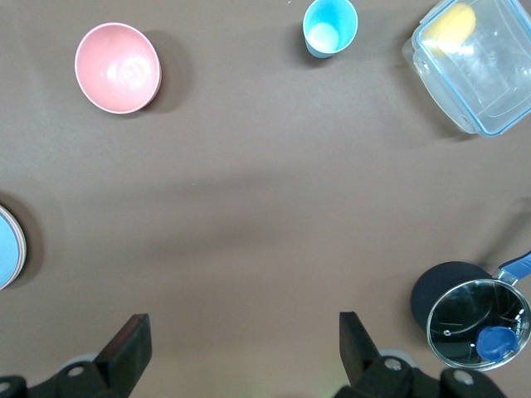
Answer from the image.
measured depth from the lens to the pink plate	537 mm
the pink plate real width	136 mm
